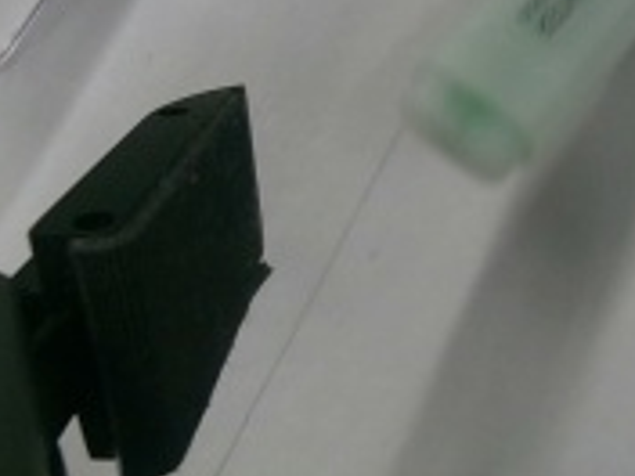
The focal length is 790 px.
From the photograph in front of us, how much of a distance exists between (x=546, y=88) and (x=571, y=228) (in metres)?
0.05

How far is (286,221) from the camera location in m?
0.18

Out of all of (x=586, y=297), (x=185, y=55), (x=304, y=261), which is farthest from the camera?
(x=185, y=55)

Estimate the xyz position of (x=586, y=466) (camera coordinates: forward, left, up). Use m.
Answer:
(0.145, -0.052, -0.044)

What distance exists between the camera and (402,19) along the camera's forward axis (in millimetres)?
187

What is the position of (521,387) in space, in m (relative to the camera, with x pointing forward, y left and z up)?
(0.153, -0.041, -0.030)

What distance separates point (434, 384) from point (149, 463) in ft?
0.27

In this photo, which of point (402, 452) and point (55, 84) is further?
point (55, 84)

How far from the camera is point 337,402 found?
165 mm

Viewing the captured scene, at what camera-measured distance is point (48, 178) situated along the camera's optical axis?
0.20m

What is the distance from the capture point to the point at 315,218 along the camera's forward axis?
0.586 ft

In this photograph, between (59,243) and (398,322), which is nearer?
(59,243)

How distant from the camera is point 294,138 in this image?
18.6 centimetres

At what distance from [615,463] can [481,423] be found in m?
0.03

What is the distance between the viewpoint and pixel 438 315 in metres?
0.16

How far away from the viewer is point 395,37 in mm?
187

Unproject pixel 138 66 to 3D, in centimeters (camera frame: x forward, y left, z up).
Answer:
(20.5, 4.3, 4.3)

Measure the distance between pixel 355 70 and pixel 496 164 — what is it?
7.4 centimetres

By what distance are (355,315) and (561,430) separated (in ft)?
0.16

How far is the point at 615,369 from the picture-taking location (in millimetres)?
149

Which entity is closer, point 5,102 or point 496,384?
point 496,384

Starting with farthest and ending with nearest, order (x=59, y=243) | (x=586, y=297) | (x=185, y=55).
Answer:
1. (x=185, y=55)
2. (x=586, y=297)
3. (x=59, y=243)

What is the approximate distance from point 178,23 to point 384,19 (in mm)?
53
